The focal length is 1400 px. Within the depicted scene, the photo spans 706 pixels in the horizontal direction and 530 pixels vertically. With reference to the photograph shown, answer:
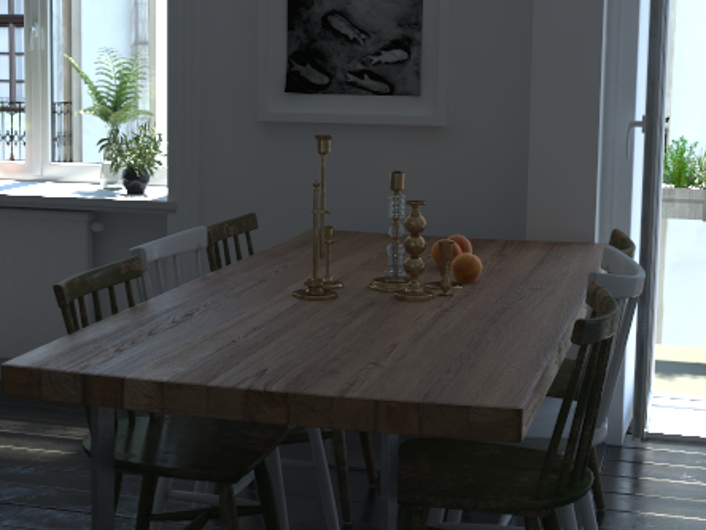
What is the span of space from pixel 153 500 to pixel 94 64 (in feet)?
8.96

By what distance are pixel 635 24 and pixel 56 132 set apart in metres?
2.45

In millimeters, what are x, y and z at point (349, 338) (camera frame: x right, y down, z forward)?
(-10, 158, 3057)

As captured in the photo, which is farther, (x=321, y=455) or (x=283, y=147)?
(x=283, y=147)

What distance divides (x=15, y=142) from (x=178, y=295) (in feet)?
8.50

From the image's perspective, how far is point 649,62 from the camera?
180 inches

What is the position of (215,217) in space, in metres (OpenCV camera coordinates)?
(-0.51, -0.18, 5.13)

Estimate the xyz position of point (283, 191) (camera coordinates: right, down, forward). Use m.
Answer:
(-0.25, -0.27, 5.05)

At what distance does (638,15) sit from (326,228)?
1.57 m

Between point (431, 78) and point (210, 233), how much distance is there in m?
1.21

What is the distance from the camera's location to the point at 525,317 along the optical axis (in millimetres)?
3309

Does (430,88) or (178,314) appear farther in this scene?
(430,88)

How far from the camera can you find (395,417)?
8.29 feet

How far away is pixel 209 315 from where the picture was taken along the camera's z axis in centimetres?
326

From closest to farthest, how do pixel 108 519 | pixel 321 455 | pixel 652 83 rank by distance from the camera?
pixel 108 519
pixel 321 455
pixel 652 83

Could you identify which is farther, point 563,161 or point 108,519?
point 563,161

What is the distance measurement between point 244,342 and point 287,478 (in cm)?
151

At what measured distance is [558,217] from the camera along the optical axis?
182 inches

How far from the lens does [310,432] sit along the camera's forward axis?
383cm

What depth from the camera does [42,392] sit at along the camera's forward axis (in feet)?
8.85

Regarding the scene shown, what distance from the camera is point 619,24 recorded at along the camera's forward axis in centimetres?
466

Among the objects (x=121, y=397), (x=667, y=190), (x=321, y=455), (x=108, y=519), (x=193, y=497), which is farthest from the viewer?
(x=667, y=190)

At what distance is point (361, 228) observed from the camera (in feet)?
16.4
